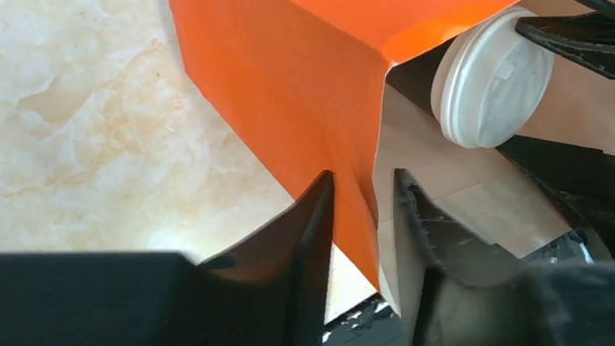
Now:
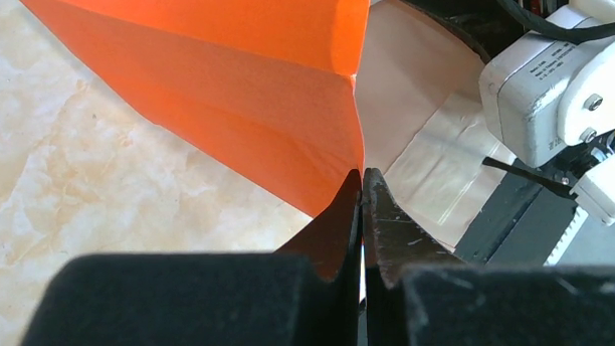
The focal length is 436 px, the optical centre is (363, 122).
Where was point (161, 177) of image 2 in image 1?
[198, 147]
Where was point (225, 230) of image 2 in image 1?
[239, 213]
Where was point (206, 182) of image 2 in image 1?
[236, 164]
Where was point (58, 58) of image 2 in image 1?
[143, 13]
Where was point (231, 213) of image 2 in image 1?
[249, 199]
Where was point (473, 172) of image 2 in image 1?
moved
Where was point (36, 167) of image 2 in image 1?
[95, 105]
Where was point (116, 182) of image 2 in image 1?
[158, 140]
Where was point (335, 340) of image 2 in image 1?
on the gripper
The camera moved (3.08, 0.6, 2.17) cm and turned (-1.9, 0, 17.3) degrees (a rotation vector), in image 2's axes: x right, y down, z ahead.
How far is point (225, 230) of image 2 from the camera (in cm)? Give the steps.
In image 1: (239, 213)
Lens distortion: small
With the camera's turn undone = (239, 213) rotated by (1.9, 0, -17.3) degrees = (270, 231)
Parallax in x = 270 - 225 = 45 px
Pixels from centre = 270 - 363 = -93 px
Depth = (focal length · move right - pixels from centre · move ahead) / parallax = (436 · 3.08 - (-93) · 2.17) / 45 = (1342.88 - (-201.81)) / 45 = 1544.69 / 45 = 34.3 cm
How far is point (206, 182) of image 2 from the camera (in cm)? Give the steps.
In image 1: (236, 164)
Lens distortion: small
With the camera's turn undone = (236, 164) rotated by (1.9, 0, -17.3) degrees = (253, 185)
Parallax in x = 253 - 206 = 47 px
Pixels from centre = 253 - 363 = -110 px
Depth = (focal length · move right - pixels from centre · move ahead) / parallax = (436 · 3.08 - (-110) · 2.17) / 47 = (1342.88 - (-238.7)) / 47 = 1581.58 / 47 = 33.7 cm
